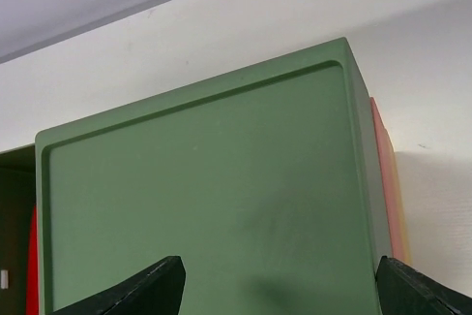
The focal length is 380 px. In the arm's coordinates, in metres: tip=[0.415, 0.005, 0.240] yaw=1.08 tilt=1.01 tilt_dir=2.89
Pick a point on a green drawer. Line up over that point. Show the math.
Green drawer: pixel (241, 173)
Where the gripper would land: (295, 262)
Offset right in the image ≈ -0.027 m
Offset up in the image ≈ 0.042 m
Image right, in the arm's axes = (cos(yaw), sin(yaw)) = (cos(1.08), sin(1.08)) = (0.471, 0.882)
Image up, in the arm's axes = (-sin(yaw), cos(yaw)) = (-0.882, 0.471)
Move = offset right · image right + offset up · image up = -0.027 · (0.471, 0.882) + 0.042 · (-0.882, 0.471) = (-0.050, -0.004) m
New position = tip + move = (0.415, 0.005) + (-0.050, -0.004) = (0.365, 0.001) m
Length of the move = √((-0.050)² + (-0.004)²) = 0.050 m
Lined up before moving (within 0.02 m)? 0.050 ≥ 0.02, so no
